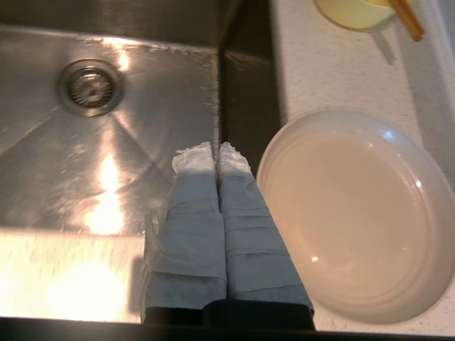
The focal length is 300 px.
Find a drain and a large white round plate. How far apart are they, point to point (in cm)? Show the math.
Drain: pixel (89, 83), depth ≈ 54.9 cm
Large white round plate: pixel (353, 183), depth ≈ 30.8 cm
Difference across the image ≈ 38.4 cm
Depth difference = 54.9 - 30.8 = 24.1 cm
Distance = sqrt(difference across the image^2 + depth difference^2) = sqrt(38.4^2 + 24.1^2) = 45.3 cm
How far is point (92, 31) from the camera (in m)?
0.569
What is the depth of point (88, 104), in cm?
53.6
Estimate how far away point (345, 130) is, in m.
0.315
